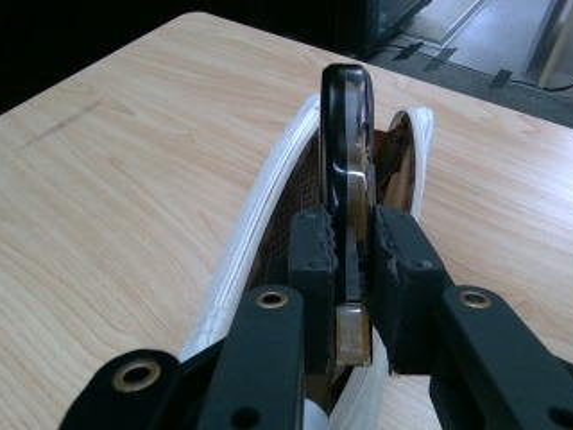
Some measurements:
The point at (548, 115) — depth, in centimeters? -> About 124.6 cm
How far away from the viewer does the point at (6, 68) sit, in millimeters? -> About 795 mm
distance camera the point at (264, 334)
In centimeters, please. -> About 6.3 cm
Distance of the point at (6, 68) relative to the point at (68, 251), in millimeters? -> About 695 mm
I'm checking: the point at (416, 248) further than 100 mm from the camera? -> No
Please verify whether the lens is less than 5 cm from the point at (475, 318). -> No
